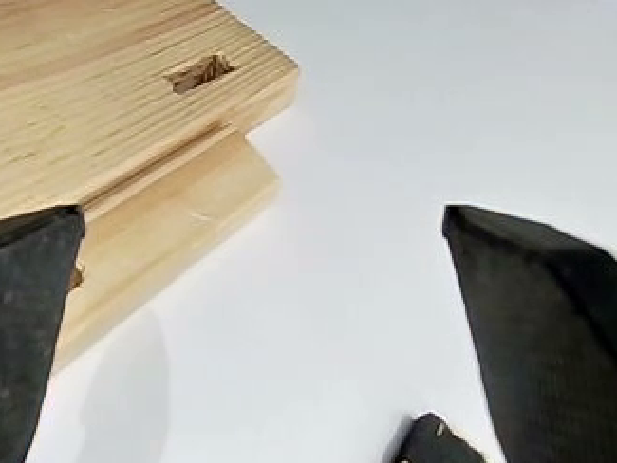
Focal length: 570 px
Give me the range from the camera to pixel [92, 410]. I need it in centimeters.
I'd say 17.3 cm.
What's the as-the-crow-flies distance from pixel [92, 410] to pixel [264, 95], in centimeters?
roughly 14.0 cm
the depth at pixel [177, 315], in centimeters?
About 19.9 cm from the camera.
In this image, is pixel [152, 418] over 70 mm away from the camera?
yep
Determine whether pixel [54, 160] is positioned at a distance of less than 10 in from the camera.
yep
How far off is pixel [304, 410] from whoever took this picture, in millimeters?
194 mm.
